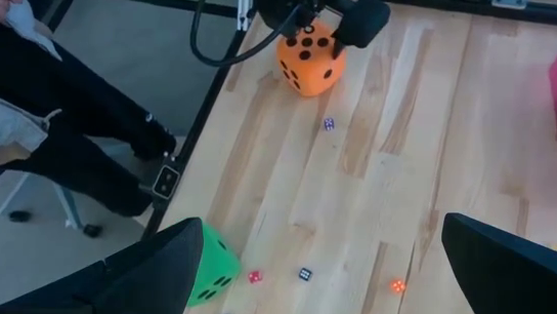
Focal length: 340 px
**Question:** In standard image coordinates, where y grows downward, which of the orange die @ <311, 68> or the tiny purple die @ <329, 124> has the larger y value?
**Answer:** the tiny purple die

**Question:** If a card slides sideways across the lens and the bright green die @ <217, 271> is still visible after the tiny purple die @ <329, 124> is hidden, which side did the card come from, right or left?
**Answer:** right

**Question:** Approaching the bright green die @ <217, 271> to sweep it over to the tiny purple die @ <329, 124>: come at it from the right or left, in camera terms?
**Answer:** left

